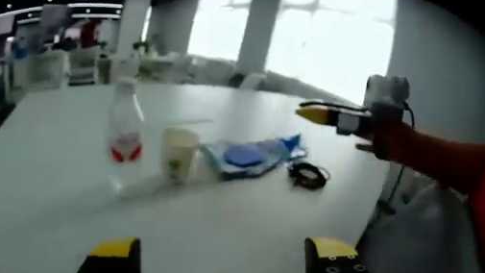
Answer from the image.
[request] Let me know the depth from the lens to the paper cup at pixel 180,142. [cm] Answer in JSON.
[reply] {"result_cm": 35}
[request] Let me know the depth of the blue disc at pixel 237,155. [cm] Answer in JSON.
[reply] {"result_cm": 47}
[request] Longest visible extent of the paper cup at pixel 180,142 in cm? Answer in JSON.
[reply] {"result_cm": 9}
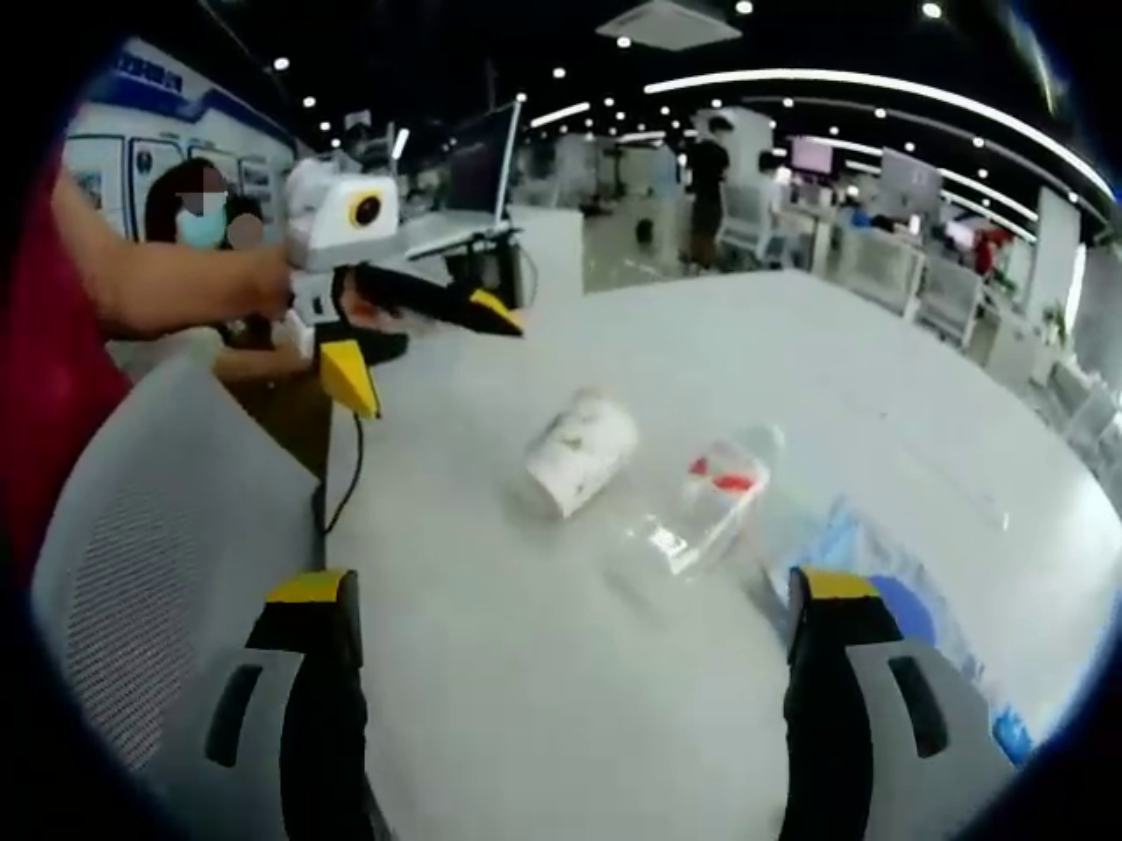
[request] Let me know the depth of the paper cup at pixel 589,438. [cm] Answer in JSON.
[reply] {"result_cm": 26}
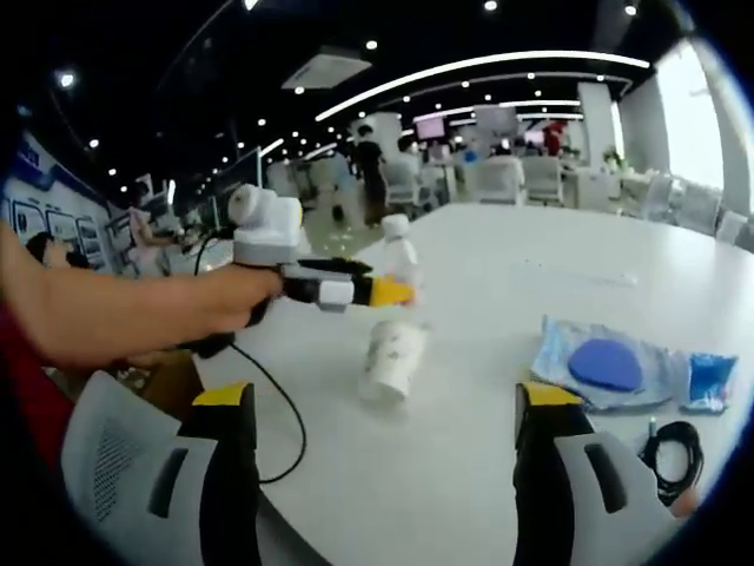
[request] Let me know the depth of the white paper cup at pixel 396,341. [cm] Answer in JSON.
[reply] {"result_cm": 27}
